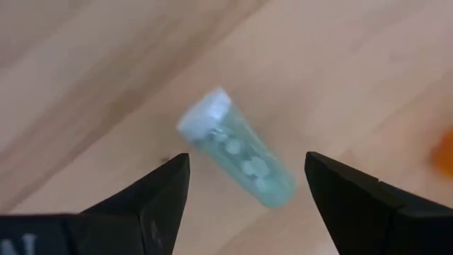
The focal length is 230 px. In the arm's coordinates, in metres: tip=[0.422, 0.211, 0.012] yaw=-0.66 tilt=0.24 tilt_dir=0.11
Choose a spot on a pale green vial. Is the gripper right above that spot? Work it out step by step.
Pale green vial: at (237, 159)
Where the gripper would land: (241, 158)
Error right in the picture ≈ -0.002 m
Error up in the picture ≈ 0.000 m
Picture right, in the arm's axes = (cos(yaw), sin(yaw)) = (cos(-0.66), sin(-0.66)) = (0.790, -0.613)
Picture up, in the arm's axes = (-sin(yaw), cos(yaw)) = (0.613, 0.790)
Move = error right · picture right + error up · picture up = -0.002 · (0.790, -0.613) + 0.000 · (0.613, 0.790) = (-0.002, 0.001) m
Goal = tip + move = (0.422, 0.211) + (-0.002, 0.001) = (0.420, 0.212) m
Distance to move = √((-0.002)² + 0.001²) = 0.002 m
Lined up (within 0.02 m)? 0.002 < 0.02, so yes
